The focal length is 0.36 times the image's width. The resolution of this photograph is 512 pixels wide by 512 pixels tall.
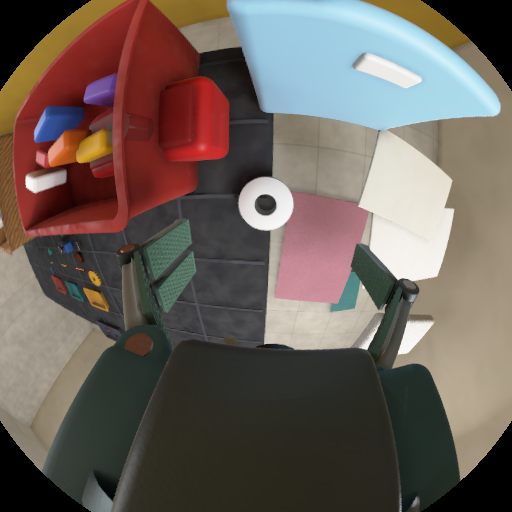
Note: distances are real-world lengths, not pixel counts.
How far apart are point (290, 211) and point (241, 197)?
0.303 feet

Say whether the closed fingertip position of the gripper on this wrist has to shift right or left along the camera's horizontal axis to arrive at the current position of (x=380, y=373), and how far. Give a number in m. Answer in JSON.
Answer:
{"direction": "right", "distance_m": 0.018}

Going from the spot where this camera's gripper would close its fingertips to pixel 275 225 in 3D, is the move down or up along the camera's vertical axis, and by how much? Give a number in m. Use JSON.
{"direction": "up", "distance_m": 0.051}

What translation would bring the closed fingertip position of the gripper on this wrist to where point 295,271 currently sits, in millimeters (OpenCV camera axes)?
(252, 111, 1050)

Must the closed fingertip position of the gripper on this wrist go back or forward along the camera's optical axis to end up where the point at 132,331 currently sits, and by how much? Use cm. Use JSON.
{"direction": "back", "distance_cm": 12.7}

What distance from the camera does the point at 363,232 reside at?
41.09 inches

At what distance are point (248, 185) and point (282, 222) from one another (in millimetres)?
92

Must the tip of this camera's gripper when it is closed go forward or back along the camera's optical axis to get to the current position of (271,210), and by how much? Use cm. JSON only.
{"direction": "forward", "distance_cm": 17.8}

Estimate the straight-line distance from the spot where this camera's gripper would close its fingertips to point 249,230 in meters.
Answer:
0.219

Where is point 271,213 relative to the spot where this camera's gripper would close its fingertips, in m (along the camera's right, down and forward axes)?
(0.012, -0.073, 0.155)

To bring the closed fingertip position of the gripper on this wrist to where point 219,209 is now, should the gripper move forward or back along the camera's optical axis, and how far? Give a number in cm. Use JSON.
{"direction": "forward", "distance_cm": 19.6}

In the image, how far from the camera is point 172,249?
143mm

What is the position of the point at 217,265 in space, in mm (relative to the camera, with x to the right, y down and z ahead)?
(-93, 23, 435)

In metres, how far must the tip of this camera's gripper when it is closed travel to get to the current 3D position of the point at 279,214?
0.165

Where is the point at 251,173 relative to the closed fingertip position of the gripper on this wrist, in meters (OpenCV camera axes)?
(-0.025, -0.154, 0.156)

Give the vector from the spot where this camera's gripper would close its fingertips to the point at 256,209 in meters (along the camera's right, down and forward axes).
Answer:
(-0.016, -0.080, 0.156)

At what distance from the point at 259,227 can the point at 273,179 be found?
9.4cm

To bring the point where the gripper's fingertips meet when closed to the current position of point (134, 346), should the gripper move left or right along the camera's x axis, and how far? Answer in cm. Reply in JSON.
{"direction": "left", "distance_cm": 5.4}

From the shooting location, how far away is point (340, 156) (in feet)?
2.869

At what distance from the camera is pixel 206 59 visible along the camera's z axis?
0.211 m
